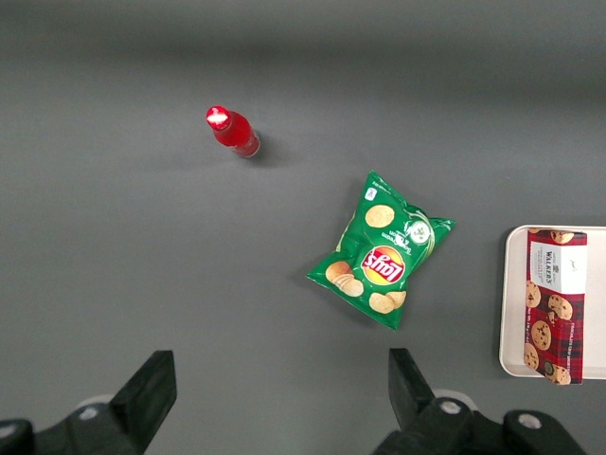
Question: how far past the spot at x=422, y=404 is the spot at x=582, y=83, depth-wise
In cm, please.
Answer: approx. 49.8 cm

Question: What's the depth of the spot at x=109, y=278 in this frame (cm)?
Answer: approx. 64.9 cm

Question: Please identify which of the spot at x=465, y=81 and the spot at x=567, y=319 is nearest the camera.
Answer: the spot at x=567, y=319

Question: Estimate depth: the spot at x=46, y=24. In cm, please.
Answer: approx. 61.8 cm

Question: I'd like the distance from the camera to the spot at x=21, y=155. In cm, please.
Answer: approx. 63.3 cm

